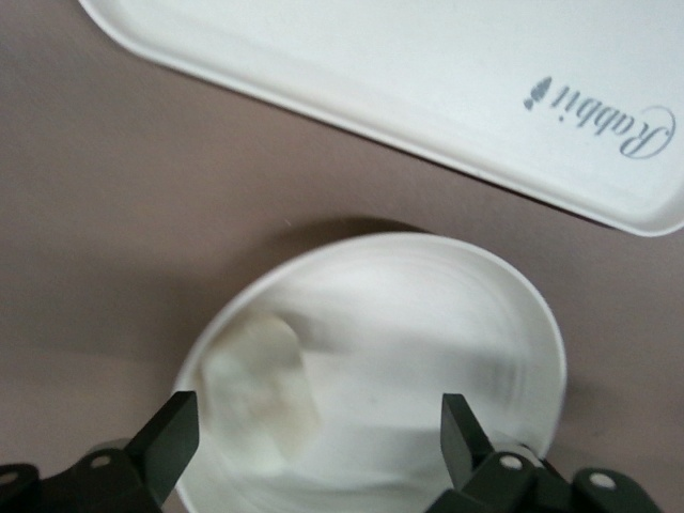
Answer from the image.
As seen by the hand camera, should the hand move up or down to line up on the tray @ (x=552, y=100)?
Up.
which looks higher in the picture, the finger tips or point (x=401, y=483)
The finger tips.
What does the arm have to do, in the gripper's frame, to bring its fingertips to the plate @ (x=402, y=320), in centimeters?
3.9 cm right; 2.9 cm up; 4.6 cm forward.
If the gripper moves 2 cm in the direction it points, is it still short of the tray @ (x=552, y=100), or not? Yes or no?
Yes.
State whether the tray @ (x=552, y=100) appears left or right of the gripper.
Right.
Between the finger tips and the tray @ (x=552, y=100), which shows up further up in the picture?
The tray @ (x=552, y=100).
